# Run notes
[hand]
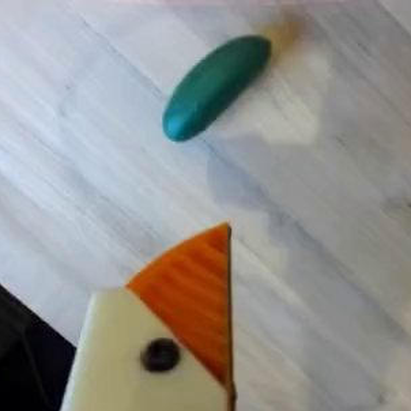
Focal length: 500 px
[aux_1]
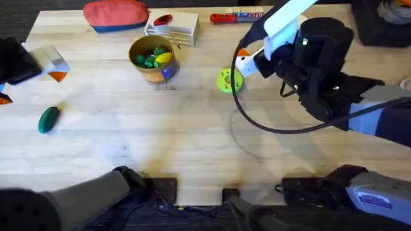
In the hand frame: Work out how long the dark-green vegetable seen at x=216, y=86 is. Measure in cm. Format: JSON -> {"value_cm": 9.4}
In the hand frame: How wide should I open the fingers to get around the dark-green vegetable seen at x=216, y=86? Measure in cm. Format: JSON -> {"value_cm": 3.6}
